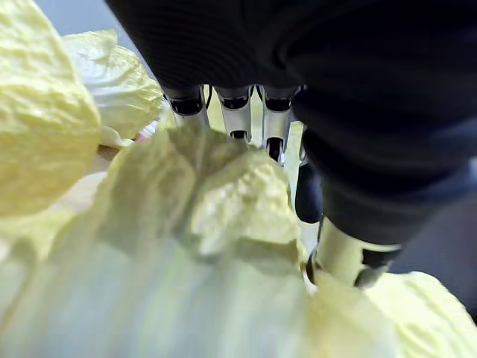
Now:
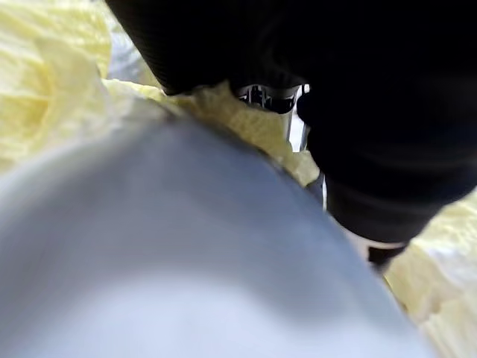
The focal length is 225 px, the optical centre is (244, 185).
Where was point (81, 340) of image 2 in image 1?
out of view
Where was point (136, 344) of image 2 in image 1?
out of view
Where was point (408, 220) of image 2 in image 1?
on the gripper
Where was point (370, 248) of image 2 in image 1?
on the gripper
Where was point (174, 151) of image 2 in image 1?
out of view
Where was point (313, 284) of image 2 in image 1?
out of view
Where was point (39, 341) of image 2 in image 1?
out of view
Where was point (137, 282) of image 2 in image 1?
out of view
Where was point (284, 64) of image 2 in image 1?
on the gripper
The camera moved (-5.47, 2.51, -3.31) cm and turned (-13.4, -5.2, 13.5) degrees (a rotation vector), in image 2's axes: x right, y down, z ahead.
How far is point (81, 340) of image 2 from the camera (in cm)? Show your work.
Match in image 1: out of view, so can't triangulate
Depth by eye ≈ 6.4 cm
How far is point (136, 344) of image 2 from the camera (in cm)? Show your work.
Match in image 1: out of view, so can't triangulate
Depth by eye ≈ 6.4 cm
